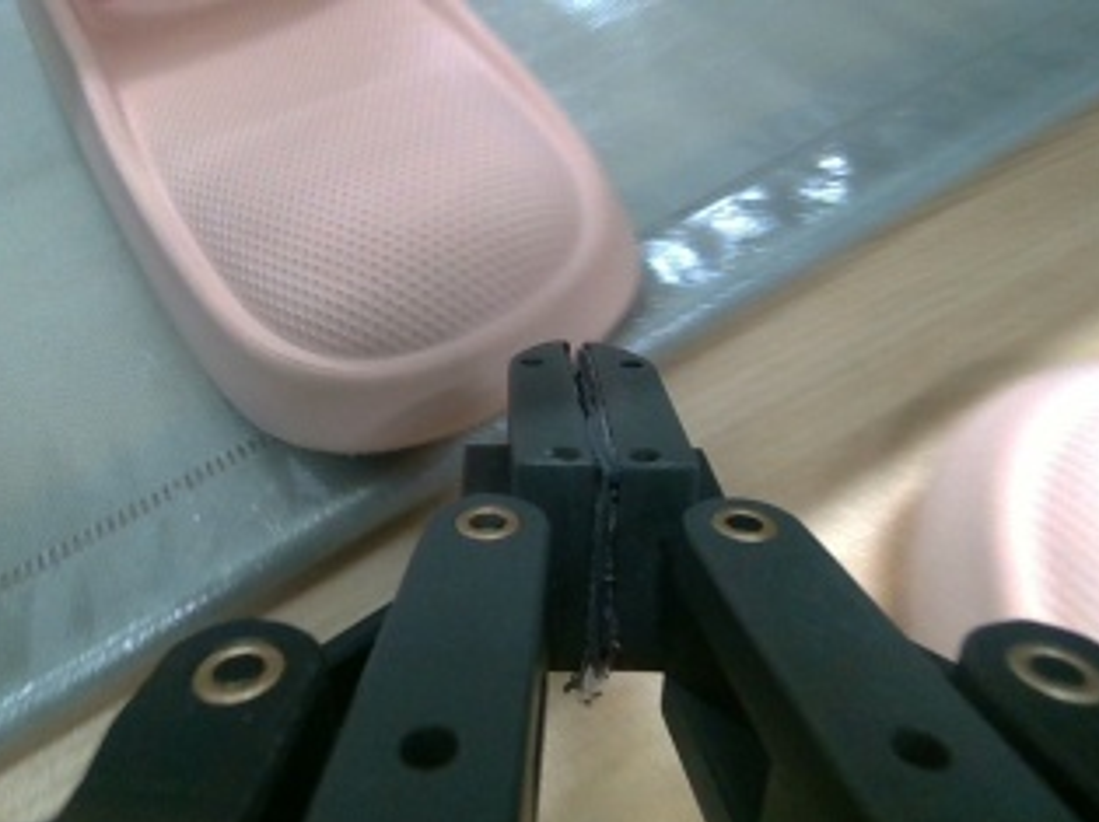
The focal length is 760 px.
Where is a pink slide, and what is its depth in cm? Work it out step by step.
Pixel: (362, 201)
Edge pixels: (143, 268), (521, 70)
Apparent size = √((521 − 143)² + (268 − 70)²) = 427 px
Actual size ≈ 8.5 cm
Depth = focal length × actual size ÷ apparent size = 760 × 8.5 ÷ 427 = 15.1 cm
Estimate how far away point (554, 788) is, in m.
0.120
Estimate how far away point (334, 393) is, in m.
0.125
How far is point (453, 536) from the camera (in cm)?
7.4
